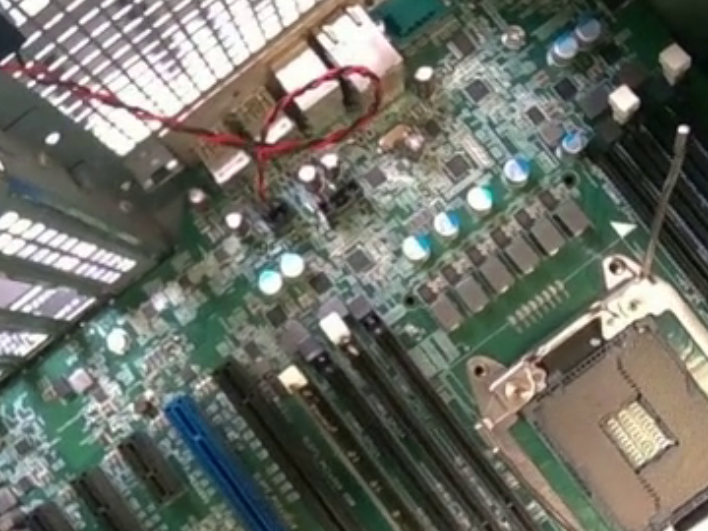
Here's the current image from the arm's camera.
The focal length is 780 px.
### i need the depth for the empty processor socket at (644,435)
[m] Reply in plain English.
The estimated depth of the empty processor socket at (644,435) from the camera is 0.252 metres.

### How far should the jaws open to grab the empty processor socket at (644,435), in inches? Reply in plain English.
The breadth of the empty processor socket at (644,435) is about 1.9 inches.

